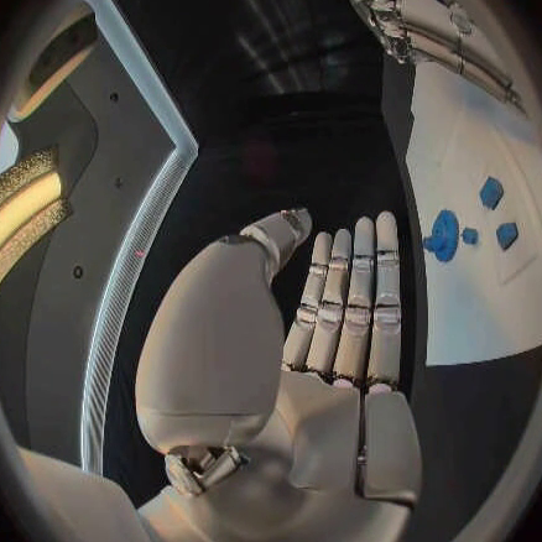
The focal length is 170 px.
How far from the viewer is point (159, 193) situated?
137.2cm

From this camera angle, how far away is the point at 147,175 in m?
1.272

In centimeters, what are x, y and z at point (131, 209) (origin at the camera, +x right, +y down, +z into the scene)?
(-127.1, -45.0, 118.1)

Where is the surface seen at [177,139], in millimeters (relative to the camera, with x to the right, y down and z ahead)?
(-1049, -1187, 1492)

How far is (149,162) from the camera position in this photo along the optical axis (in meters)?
1.260

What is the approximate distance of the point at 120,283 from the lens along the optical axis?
110.2 centimetres

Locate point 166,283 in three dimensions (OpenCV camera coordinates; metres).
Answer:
(-0.761, 0.074, 1.080)

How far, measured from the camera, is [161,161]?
1380 millimetres

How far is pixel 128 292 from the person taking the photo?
3.784 feet

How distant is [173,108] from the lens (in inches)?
54.09

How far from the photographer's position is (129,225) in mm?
1177

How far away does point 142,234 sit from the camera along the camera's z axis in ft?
4.147
